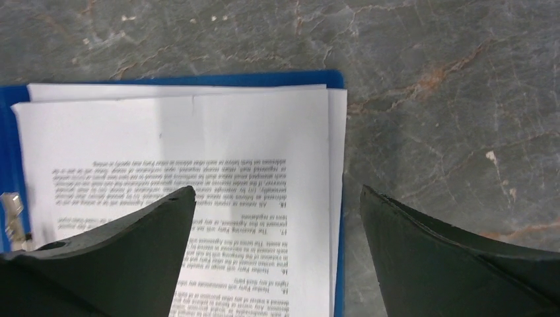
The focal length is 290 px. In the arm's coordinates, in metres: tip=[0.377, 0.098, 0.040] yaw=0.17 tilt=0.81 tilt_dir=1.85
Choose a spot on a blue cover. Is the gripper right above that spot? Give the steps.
Blue cover: at (14, 94)
Where the gripper would land: (283, 182)
Offset right in the image ≈ -0.191 m
Offset up in the image ≈ 0.061 m
Image right, in the arm's axes = (cos(yaw), sin(yaw)) = (cos(0.17), sin(0.17)) = (0.986, 0.169)
Image up, in the arm's axes = (-sin(yaw), cos(yaw)) = (-0.169, 0.986)
Move = offset right · image right + offset up · image up = -0.191 · (0.986, 0.169) + 0.061 · (-0.169, 0.986) = (-0.199, 0.028) m
Target = tip + move = (0.377, 0.098) + (-0.199, 0.028) = (0.178, 0.126) m
Length of the move = √((-0.199)² + 0.028²) = 0.201 m
Lined up (within 0.02 m)? 0.201 ≥ 0.02, so no
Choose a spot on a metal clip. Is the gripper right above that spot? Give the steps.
Metal clip: at (20, 238)
Where the gripper would land: (283, 182)
Offset right in the image ≈ -0.197 m
Offset up in the image ≈ -0.044 m
Image right, in the arm's axes = (cos(yaw), sin(yaw)) = (cos(0.17), sin(0.17)) = (0.986, 0.169)
Image up, in the arm's axes = (-sin(yaw), cos(yaw)) = (-0.169, 0.986)
Move = offset right · image right + offset up · image up = -0.197 · (0.986, 0.169) + (-0.044) · (-0.169, 0.986) = (-0.187, -0.077) m
Target = tip + move = (0.377, 0.098) + (-0.187, -0.077) = (0.190, 0.021) m
Length of the move = √((-0.187)² + (-0.077)²) = 0.202 m
Lined up (within 0.02 m)? 0.202 ≥ 0.02, so no
